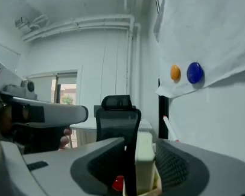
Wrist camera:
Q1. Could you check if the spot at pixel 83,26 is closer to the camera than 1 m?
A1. no

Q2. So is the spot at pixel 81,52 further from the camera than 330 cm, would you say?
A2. no

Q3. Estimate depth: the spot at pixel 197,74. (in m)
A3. Around 0.089 m.

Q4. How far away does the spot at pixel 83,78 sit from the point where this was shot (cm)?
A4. Looks like 197.0 cm.

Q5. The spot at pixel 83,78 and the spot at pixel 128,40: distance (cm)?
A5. 134.2 cm or so.

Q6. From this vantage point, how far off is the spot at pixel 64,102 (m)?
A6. Its depth is about 2.197 m.

